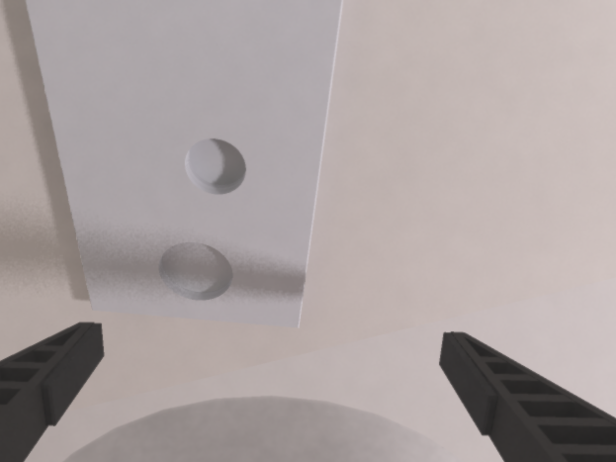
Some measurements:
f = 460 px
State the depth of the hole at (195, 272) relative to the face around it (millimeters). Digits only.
5
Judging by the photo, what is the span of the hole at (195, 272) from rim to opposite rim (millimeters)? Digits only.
28
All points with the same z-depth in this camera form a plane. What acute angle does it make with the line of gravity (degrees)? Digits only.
56
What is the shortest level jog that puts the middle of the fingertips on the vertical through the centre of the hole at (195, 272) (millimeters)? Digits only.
32
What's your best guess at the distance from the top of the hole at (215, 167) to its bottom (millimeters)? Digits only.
7
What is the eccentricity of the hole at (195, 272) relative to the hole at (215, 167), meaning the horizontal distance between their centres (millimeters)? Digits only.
45
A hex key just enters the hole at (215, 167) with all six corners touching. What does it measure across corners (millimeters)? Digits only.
20
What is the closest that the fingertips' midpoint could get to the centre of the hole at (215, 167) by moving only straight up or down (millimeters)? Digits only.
44
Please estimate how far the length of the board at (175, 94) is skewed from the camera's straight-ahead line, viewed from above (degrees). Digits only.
6
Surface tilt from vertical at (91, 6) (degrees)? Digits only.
90
